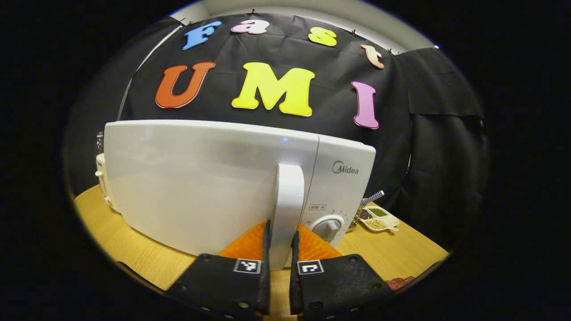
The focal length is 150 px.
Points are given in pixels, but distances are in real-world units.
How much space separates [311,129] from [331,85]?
10.96 inches

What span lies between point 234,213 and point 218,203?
0.020 m

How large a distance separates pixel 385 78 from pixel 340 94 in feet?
1.528

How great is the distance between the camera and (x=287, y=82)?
52.6cm

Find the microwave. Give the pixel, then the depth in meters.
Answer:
(214, 187), 0.122 meters

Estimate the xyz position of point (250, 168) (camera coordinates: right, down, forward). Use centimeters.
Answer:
(-2.9, 0.6, 12.2)

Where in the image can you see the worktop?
(134,249)

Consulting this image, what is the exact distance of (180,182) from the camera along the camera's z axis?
0.116 metres

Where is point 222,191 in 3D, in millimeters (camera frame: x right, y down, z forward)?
(-56, 31, 123)

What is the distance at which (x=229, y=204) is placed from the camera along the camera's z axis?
127 millimetres

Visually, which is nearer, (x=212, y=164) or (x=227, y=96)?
(x=212, y=164)

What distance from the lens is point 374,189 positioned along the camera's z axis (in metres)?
0.643

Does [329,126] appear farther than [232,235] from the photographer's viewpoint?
Yes

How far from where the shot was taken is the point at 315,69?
0.533 meters

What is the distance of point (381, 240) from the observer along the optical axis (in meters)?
0.248

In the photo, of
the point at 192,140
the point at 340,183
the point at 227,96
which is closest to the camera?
the point at 192,140

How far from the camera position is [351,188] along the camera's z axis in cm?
13.5

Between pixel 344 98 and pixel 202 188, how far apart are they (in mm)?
680

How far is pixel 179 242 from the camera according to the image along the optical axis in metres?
0.134
